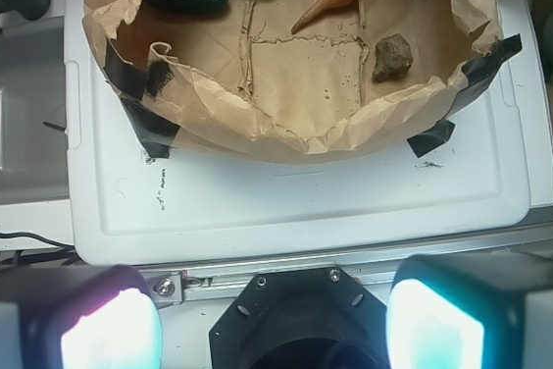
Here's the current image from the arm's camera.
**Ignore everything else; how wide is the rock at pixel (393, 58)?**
0.030 m.

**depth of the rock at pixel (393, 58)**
0.266 m.

